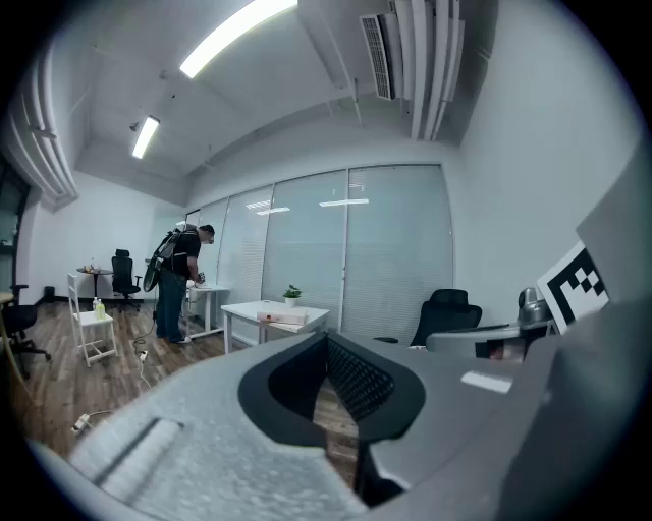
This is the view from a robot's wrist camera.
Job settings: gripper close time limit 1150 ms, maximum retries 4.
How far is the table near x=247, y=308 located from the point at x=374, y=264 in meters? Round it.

The direct distance between the table near x=247, y=308 and the point at x=374, y=264 works out to 1.3 m.

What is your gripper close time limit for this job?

The gripper close time limit is 1150 ms.

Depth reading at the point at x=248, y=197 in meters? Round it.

From where the picture was taken, the point at x=248, y=197 is about 2.3 m away.

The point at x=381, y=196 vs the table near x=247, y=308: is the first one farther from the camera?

yep

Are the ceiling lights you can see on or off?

Switched on

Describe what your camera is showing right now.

A fisheye view of an office-like room with wood-look flooring, white tables, several chairs, a small potted plant, and a person wearing a backpack-like pack standing at a table near a glass wall with blinds.

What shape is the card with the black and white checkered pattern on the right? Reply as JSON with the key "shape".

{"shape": "square"}

